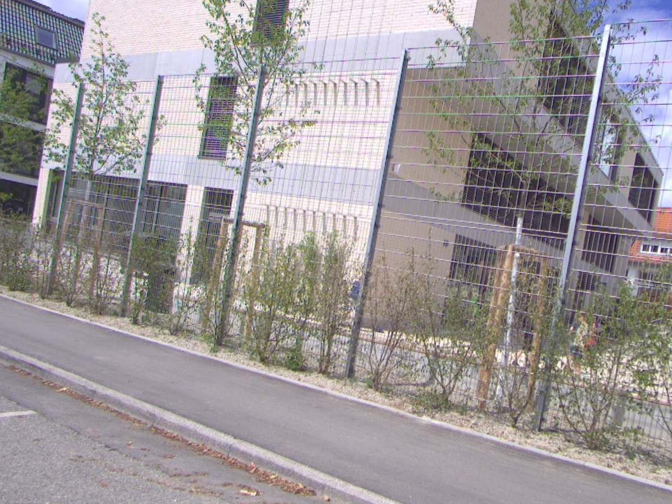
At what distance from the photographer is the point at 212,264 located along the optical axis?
355 inches

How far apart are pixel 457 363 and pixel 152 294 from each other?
563 cm

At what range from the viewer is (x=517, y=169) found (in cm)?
629

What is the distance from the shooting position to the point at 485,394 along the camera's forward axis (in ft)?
20.0

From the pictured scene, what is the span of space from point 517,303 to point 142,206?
7124 millimetres

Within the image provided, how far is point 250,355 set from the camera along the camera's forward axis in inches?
316

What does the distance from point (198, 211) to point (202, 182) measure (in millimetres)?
920

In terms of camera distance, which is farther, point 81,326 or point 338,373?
point 81,326

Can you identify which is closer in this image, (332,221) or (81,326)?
(81,326)

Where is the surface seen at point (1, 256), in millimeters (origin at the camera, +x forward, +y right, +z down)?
(12128, -6491, 123)

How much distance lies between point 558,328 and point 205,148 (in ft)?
54.4

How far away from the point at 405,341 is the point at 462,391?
4.24 feet

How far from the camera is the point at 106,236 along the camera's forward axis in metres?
10.5

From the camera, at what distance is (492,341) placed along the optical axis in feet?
22.2

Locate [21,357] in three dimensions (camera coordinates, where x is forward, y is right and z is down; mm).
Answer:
(7018, -3590, 1187)

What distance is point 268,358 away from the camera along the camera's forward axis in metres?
7.68

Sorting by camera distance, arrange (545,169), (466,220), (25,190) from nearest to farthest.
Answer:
(545,169)
(466,220)
(25,190)

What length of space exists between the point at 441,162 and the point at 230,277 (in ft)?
12.1

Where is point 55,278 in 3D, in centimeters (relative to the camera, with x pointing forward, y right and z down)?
(1147, -523, 51)

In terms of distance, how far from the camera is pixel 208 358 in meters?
7.88

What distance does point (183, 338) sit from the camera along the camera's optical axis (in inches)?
353

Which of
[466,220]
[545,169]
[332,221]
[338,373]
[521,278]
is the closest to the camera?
[521,278]

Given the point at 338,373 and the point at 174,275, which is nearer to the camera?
the point at 338,373
